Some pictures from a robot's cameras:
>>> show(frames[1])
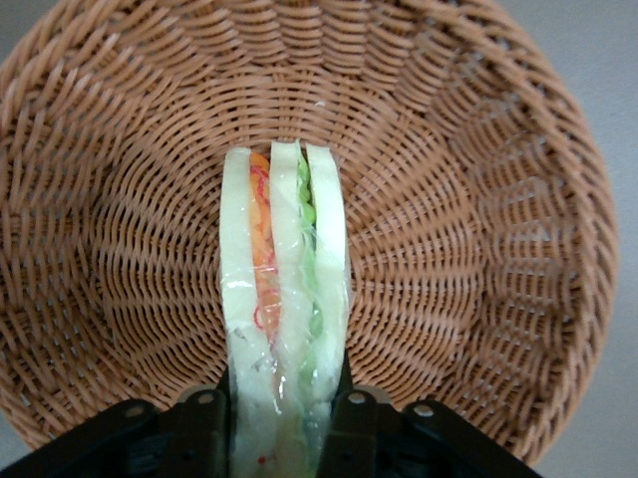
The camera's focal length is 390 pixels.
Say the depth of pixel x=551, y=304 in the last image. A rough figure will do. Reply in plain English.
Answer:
In camera coordinates, pixel x=551, y=304 in the last image has a depth of 179 millimetres.
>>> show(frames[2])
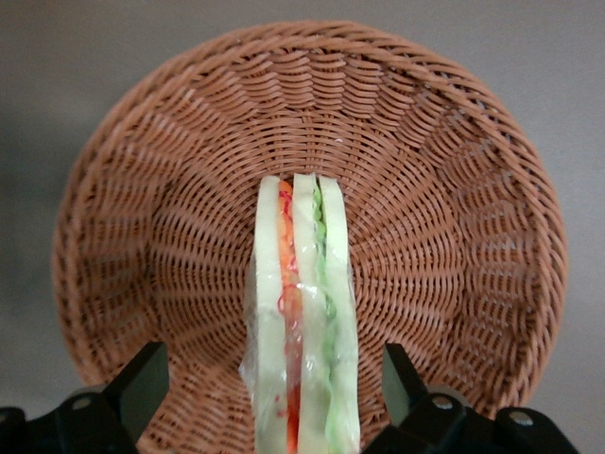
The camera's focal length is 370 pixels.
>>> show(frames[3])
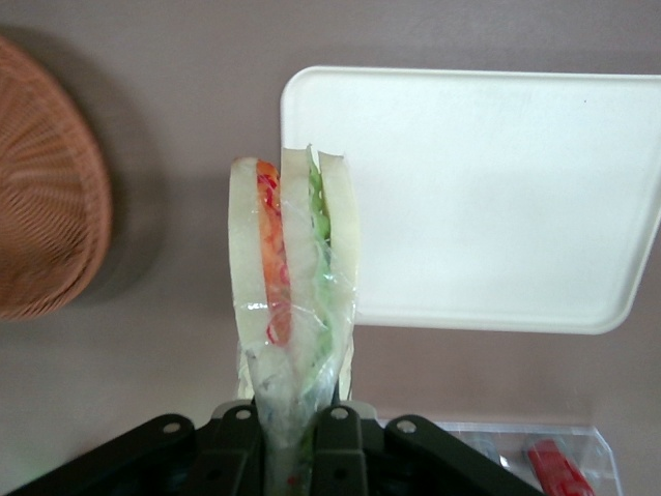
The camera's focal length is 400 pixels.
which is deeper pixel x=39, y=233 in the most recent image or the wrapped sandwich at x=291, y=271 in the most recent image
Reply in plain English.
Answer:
Of pixel x=39, y=233 in the most recent image and the wrapped sandwich at x=291, y=271 in the most recent image, the more distant from the viewpoint is pixel x=39, y=233 in the most recent image.
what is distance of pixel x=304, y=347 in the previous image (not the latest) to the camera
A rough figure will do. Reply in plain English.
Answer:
Pixel x=304, y=347 in the previous image (not the latest) lies at roughly 167 millimetres from the camera.
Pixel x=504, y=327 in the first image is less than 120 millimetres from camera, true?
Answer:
no
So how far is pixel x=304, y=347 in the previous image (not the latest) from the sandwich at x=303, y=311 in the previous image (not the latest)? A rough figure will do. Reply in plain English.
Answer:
In the real scene, pixel x=304, y=347 in the previous image (not the latest) and the sandwich at x=303, y=311 in the previous image (not the latest) are separated by 16 millimetres, point to point.
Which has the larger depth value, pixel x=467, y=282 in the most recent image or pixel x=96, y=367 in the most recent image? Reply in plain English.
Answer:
Between pixel x=96, y=367 in the most recent image and pixel x=467, y=282 in the most recent image, the one that lies farther from the camera is pixel x=96, y=367 in the most recent image.
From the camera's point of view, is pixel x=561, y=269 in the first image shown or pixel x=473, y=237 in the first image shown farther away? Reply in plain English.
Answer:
In terms of distance to the camera, between pixel x=473, y=237 in the first image shown and pixel x=561, y=269 in the first image shown the larger belongs to pixel x=473, y=237 in the first image shown.
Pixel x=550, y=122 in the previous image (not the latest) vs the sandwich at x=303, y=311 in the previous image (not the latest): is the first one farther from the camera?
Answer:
yes
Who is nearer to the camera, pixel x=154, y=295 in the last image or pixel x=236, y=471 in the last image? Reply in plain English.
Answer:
The nearer to the camera, of pixel x=154, y=295 in the last image and pixel x=236, y=471 in the last image, is pixel x=236, y=471 in the last image.
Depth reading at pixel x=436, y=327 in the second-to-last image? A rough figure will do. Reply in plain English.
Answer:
From where the picture was taken, pixel x=436, y=327 in the second-to-last image is about 257 millimetres away.
